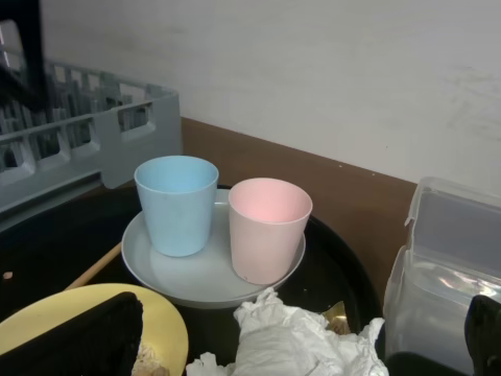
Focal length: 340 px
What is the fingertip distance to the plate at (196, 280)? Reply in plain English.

The plate at (196, 280) is located 259 mm from the end effector's fingertips.

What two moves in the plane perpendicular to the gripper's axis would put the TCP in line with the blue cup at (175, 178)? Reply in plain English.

In the end effector's frame, pointing the fingers straight at the blue cup at (175, 178) calls for a shift of 133 mm to the left and 67 mm down.

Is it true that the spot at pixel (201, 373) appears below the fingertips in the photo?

Yes.

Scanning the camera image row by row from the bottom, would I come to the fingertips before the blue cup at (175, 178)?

Yes.

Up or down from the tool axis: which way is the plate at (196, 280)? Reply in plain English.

To aim directly at the plate at (196, 280), the end effector must shift, in its own frame, down.

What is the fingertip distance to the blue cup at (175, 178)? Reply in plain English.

The blue cup at (175, 178) is located 293 mm from the end effector's fingertips.

